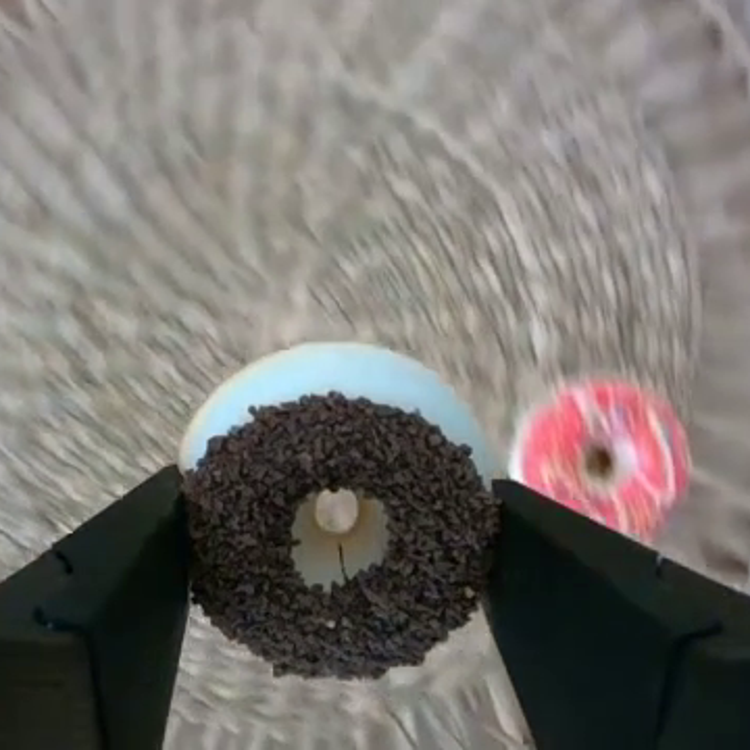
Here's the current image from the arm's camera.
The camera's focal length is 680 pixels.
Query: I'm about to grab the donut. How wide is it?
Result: The donut has a width of 4.2 cm.
